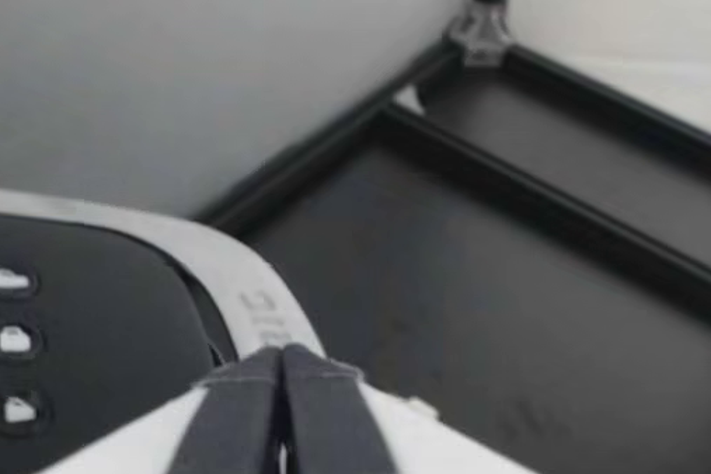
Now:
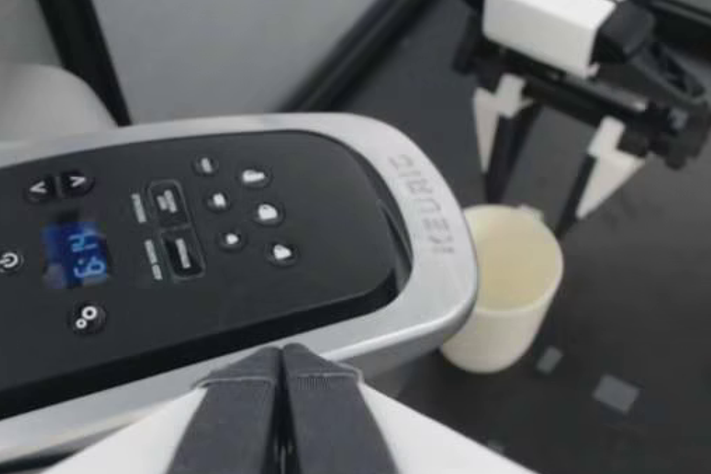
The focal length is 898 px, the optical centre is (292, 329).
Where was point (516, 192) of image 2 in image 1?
[408, 384]
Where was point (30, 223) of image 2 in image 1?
out of view
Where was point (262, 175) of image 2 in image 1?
[25, 282]
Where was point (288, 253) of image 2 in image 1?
[30, 414]
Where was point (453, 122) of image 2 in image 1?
[346, 295]
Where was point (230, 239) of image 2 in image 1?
out of view
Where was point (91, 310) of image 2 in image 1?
out of view
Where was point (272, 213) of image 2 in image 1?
[23, 343]
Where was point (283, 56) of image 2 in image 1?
[164, 188]
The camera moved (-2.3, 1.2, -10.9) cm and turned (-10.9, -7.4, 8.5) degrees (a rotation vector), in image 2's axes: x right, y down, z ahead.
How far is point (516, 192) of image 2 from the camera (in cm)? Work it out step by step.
In image 1: (408, 384)
Lens distortion: small
With the camera's turn undone = (408, 384) rotated by (10.9, 7.4, -8.5) degrees = (524, 185)
Shift in x = 524 - 516 = 8 px, too small to triangulate
Estimated depth ≈ 64.6 cm
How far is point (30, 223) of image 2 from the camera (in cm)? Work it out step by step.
In image 1: out of view, so can't triangulate
Estimated depth ≈ 26.6 cm
